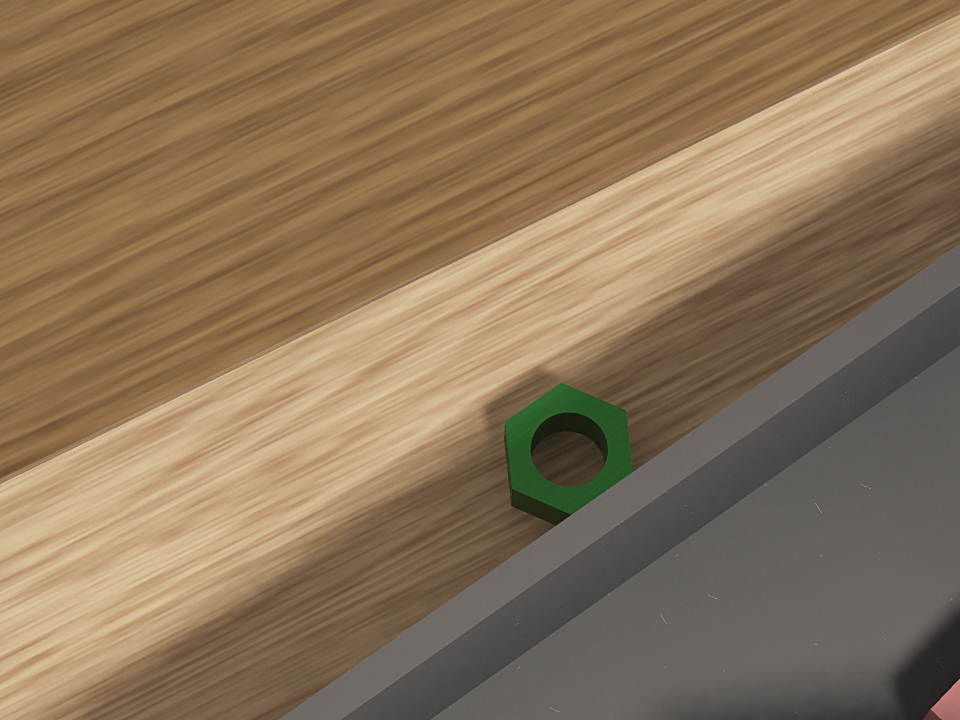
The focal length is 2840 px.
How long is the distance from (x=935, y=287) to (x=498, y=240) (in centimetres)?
13.6

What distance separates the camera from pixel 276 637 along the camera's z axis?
0.746 metres

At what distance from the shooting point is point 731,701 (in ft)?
2.420

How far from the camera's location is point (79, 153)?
163.9cm

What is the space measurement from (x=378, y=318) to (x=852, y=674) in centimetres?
15.9

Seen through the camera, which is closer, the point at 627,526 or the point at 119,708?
the point at 627,526

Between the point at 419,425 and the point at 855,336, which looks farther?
the point at 419,425

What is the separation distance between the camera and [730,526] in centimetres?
75.3

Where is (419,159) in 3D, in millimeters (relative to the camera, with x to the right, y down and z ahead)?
(-35, -116, 1639)

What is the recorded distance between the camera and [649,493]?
681mm

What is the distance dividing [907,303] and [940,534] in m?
0.084

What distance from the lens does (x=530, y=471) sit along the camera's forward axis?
743 mm

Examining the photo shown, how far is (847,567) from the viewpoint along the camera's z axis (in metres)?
0.749

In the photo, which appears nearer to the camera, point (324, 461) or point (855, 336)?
point (855, 336)

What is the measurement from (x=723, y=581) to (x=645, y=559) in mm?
24

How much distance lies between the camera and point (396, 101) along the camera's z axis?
5.414 feet

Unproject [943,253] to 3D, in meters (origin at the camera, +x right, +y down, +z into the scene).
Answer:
(0.127, -0.029, 0.781)

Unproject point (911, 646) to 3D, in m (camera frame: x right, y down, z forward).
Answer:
(0.113, 0.075, 0.743)

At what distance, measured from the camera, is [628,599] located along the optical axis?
29.38 inches

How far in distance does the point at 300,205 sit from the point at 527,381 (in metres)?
0.874

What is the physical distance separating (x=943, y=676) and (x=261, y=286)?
0.916 m
